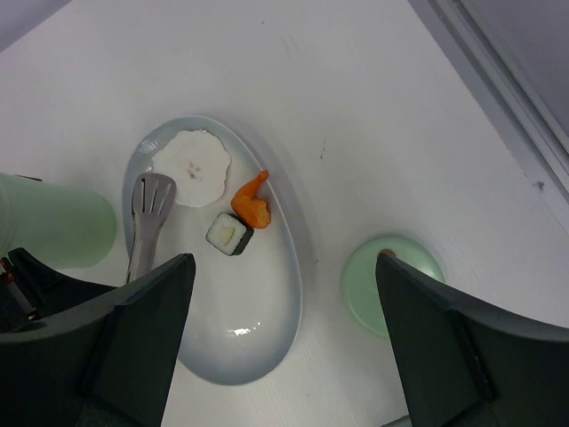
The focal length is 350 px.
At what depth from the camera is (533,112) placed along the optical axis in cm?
37.1

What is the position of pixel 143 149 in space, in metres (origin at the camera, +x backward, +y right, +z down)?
(-0.429, -0.179, -0.085)

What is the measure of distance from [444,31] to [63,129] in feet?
1.714

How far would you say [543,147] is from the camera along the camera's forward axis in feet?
1.201

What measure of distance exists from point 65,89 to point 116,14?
0.432 feet

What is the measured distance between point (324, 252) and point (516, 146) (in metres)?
0.235

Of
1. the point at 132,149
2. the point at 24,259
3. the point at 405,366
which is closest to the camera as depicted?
the point at 405,366

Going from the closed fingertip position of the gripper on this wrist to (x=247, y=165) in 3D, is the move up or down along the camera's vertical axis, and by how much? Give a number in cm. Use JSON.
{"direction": "up", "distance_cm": 8.1}

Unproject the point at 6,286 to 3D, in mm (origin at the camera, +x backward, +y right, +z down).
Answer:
(-261, -214, 52)

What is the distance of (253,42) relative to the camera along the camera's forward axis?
1.456ft

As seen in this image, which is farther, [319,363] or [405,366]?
[319,363]

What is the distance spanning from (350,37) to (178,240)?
0.324 metres

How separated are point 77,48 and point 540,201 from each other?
2.077 feet

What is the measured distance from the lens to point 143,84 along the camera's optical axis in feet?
1.556

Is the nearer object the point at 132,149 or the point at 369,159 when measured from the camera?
the point at 369,159

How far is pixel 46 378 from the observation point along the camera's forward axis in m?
0.059

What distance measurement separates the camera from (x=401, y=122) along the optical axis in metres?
0.393

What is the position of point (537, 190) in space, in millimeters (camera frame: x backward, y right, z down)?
(-357, 258, -28)

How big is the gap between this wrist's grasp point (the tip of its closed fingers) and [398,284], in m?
0.050

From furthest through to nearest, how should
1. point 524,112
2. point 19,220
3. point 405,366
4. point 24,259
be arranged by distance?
point 524,112, point 19,220, point 24,259, point 405,366

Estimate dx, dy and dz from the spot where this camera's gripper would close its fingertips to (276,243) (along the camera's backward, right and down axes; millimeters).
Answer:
(-250, -12, 10)

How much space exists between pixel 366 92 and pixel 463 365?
377mm

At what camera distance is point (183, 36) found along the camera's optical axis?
1.535ft

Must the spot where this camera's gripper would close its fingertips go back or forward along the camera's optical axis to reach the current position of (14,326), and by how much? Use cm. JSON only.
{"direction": "forward", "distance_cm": 10.3}

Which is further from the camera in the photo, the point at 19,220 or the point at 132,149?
the point at 132,149

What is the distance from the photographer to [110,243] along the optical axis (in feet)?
1.503

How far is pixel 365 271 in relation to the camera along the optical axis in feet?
1.198
